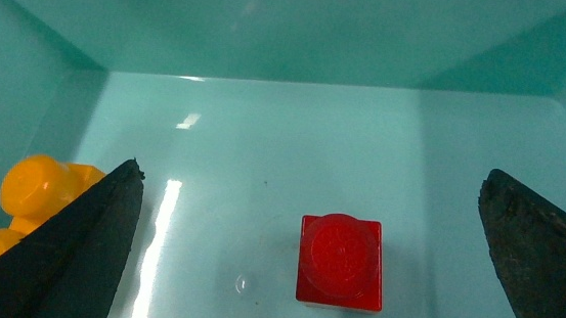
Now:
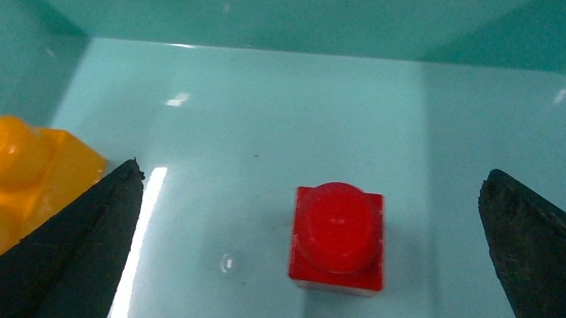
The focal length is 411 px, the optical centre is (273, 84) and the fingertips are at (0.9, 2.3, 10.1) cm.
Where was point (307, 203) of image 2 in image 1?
[311, 233]
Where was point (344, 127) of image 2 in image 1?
[346, 154]
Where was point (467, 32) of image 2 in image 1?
[460, 61]
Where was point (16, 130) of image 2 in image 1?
[49, 168]
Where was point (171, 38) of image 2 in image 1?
[182, 71]
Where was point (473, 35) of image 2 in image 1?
[466, 64]
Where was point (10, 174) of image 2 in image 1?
[45, 209]
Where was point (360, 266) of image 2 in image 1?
[360, 290]
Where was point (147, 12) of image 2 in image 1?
[159, 48]
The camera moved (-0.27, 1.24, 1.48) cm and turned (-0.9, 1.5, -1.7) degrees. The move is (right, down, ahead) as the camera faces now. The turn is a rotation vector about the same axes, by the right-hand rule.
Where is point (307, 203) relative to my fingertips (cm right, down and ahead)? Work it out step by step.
Match in image 1: (311, 233)
Lens distortion: small
Corrected for the turn = (311, 233) rotated by (0.9, -1.5, 1.7) degrees = (296, 226)
Parallax in y = 226 - 203 = 23 px
Pixels from centre = 226 - 84 = 142 px
Depth = (focal length * move down - pixels from centre * move ahead) / parallax = (411 * 1.24 - 142 * 1.48) / 23 = (509.64 - 210.16) / 23 = 299.48 / 23 = 13.0 cm
Right of the camera = (x - centre x) * depth / focal length = (307 - 273) * 13.0 / 411 = 1.1 cm
Down from the camera = (y - centre y) * depth / focal length = (203 - 84) * 13.0 / 411 = 3.8 cm
Offset = (right, down, depth) - fingertips = (1.1, 3.8, 13.0) - (0.9, 2.3, 10.1) = (0.2, 1.5, 2.9) cm
Is that point where the fingertips would close? no
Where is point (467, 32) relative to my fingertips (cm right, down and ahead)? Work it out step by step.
Match in image 1: (460, 61)
Lens distortion: small
Corrected for the turn = (460, 61) rotated by (0.9, -1.5, 1.7) degrees = (448, 60)
Parallax in y = 60 - 32 = 28 px
Pixels from centre = 60 - 84 = -24 px
Depth = (focal length * move down - pixels from centre * move ahead) / parallax = (411 * 1.24 - (-24) * 1.48) / 28 = (509.64 - (-35.52)) / 28 = 545.16 / 28 = 19.5 cm
Right of the camera = (x - centre x) * depth / focal length = (467 - 273) * 19.5 / 411 = 9.2 cm
Down from the camera = (y - centre y) * depth / focal length = (32 - 84) * 19.5 / 411 = -2.5 cm
Offset = (right, down, depth) - fingertips = (9.2, -2.5, 19.5) - (0.9, 2.3, 10.1) = (8.3, -4.8, 9.4) cm
Is that point where the fingertips would close? no
